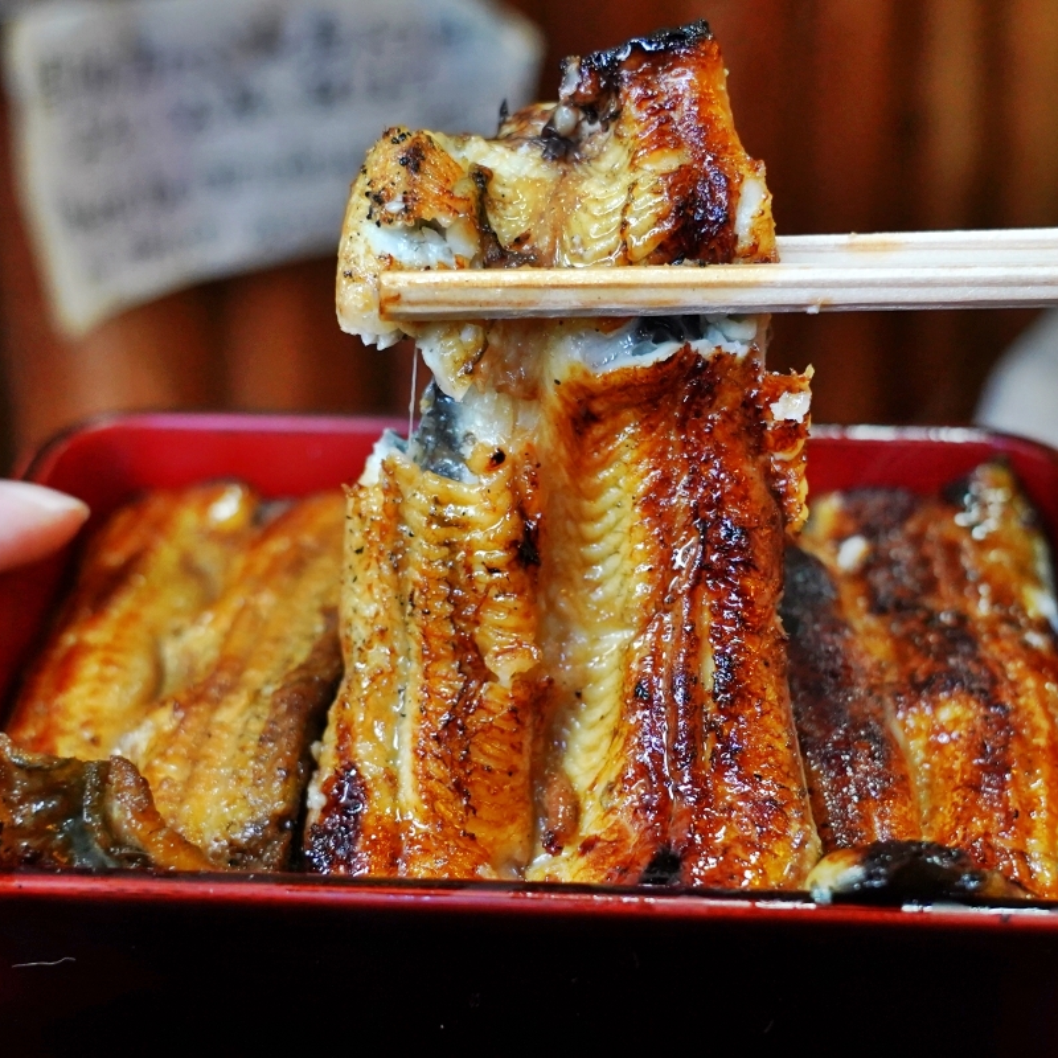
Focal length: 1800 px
Question: So which is further, the grilled eel fillet at 571,512 or the red box rim? Tell me briefly.
Answer: The grilled eel fillet is more distant.

Question: Depth to the spot at 905,688, please. A rough figure will do. Tell me briefly.
Answer: 28 cm.

Question: Let me know whether the spot at 89,657 is farther from the camera than 40 cm.
Answer: No.

Question: Is the spot at 571,578 nearer than 64 cm to the camera or not?
Answer: Yes.

Question: Depth estimate for the spot at 298,819, please. A rough figure will do. Tell me briefly.
Answer: Close to 26 cm.

Question: If you measured straight from the red box rim at 552,899 to the grilled eel fillet at 571,512 with a ruler, what would you get? A rough figure will do. Tell me briefly.
Answer: It comes to 6 cm.

